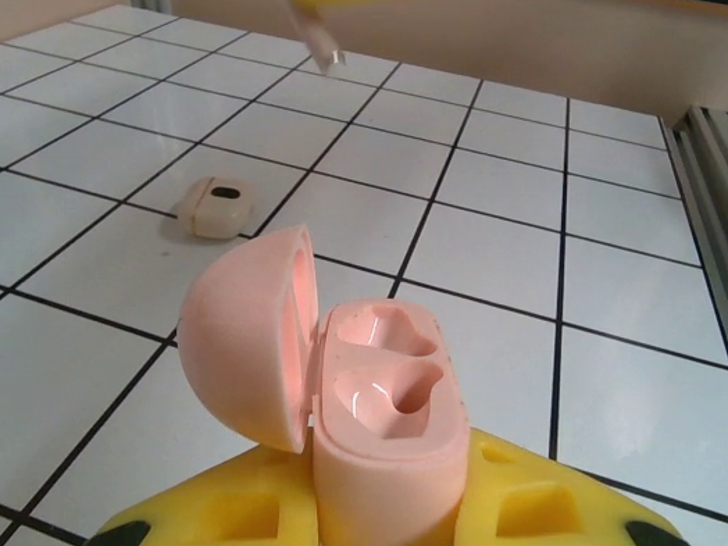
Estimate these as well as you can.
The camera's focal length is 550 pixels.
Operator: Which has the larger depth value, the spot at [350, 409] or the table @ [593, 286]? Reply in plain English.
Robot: The table @ [593, 286] sits farther back.
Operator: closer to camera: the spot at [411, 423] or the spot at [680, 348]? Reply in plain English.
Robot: the spot at [411, 423]
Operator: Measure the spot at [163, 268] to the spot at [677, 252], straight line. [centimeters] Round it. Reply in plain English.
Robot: Best guess: 36cm.
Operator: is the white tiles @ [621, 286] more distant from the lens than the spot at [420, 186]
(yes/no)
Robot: No.
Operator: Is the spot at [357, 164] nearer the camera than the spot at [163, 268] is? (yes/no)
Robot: No.
